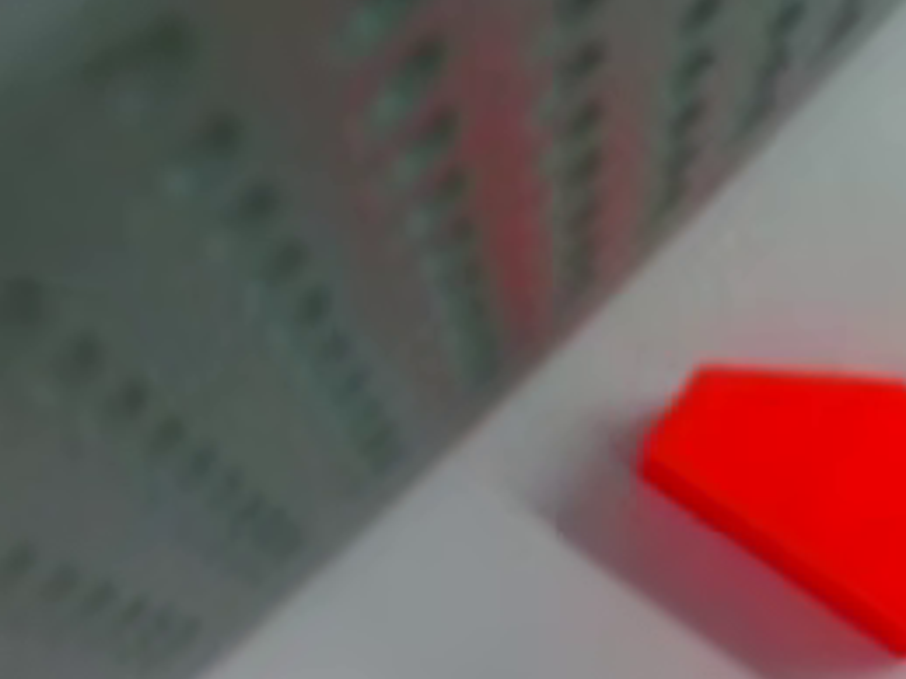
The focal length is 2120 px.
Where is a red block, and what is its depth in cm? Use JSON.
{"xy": [883, 495], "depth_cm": 19.0}
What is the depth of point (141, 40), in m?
0.07
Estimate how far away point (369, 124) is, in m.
0.10
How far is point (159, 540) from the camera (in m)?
0.14
